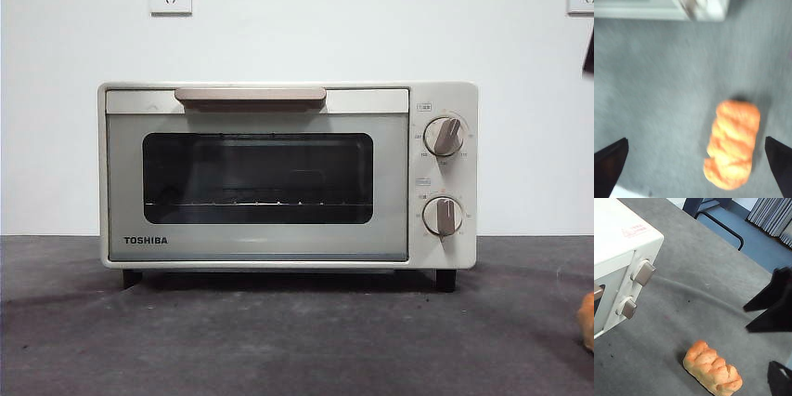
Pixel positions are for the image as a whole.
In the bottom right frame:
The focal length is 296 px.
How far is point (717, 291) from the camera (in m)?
0.748
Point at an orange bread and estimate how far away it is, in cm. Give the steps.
Pixel: (712, 369)
Opposite edges: (688, 349), (735, 391)
Size in the image = √((735 − 688)² + (391 − 349)²) = 63 px
Physical size ≈ 10.2 cm
Distance = focal length × physical size / size in the image = 296 × 10.2 / 63 = 47.9 cm
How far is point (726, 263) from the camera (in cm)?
87.6
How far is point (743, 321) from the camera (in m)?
0.700
